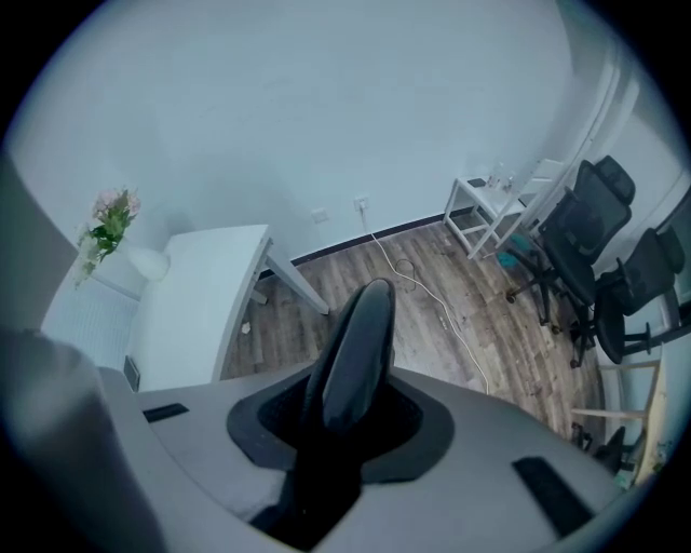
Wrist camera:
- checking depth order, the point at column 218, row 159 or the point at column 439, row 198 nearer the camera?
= point at column 218, row 159
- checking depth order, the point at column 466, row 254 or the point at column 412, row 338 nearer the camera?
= point at column 412, row 338
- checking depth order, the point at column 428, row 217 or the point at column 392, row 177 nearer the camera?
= point at column 392, row 177
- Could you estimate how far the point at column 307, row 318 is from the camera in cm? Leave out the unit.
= 107.4
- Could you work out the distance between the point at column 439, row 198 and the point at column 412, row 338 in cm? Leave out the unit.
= 101.0
